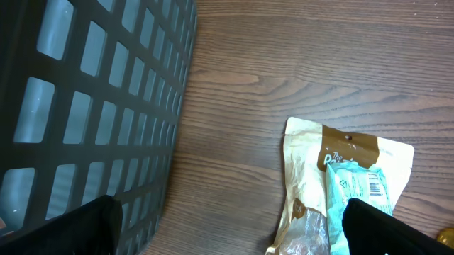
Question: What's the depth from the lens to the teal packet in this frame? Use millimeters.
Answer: It's 246 millimetres away.

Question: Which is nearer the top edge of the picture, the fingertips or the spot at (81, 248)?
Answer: The fingertips are closer to the top edge than the spot at (81, 248).

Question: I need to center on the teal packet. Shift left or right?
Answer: Looks like right.

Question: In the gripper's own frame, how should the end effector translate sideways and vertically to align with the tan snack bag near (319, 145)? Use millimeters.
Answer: Move 109 millimetres to the right and 66 millimetres down.

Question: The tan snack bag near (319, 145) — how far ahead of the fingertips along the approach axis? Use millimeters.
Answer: 165 millimetres or so.

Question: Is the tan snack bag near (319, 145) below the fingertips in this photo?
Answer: No.

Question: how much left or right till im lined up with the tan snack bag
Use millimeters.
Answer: Around 109 millimetres to the right.

